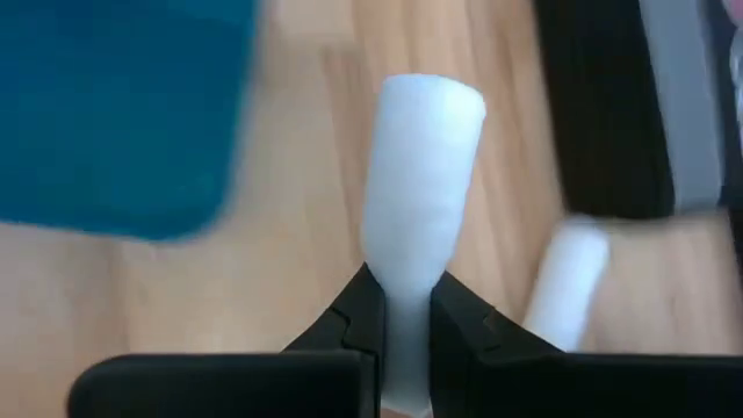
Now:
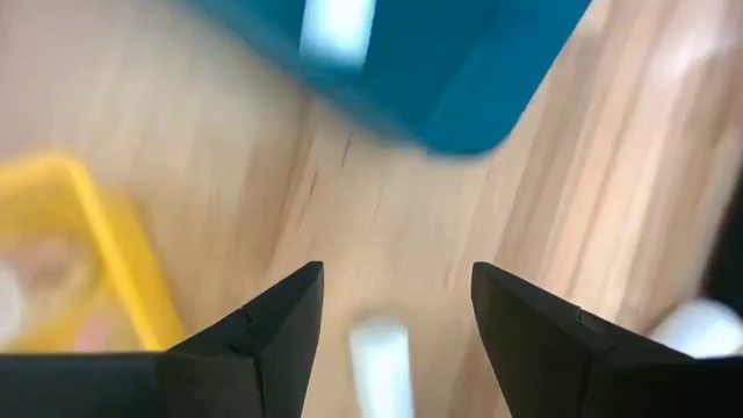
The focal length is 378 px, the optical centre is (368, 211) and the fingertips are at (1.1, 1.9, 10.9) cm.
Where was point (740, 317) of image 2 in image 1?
[600, 225]
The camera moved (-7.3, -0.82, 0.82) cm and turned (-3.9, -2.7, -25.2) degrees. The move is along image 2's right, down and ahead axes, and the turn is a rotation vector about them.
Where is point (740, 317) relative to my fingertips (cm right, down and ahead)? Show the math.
Match in image 1: (600, 225)
Lens distortion: small
Without the rotation = (600, 225) rotated by (3.9, 2.7, 25.2) degrees = (599, 303)
Shift in x = 599 - 740 = -141 px
Pixels from centre = 599 - 368 = 231 px
Depth = (focal length · move right - pixels from centre · move ahead) / shift = (378 · (-7.3) - 231 · 0.82) / (-141) = (-2759.4 - 189.42) / (-141) = -2948.82 / (-141) = 20.9 cm
Right of the camera ≈ 20.8 cm
Down from the camera ≈ 5.9 cm
From the fingertips = (right, down, depth) - fingertips = (20.8, 5.9, 20.9) - (1.1, 1.9, 10.9) = (19.7, 4.0, 10.0) cm
Between the fingers? no
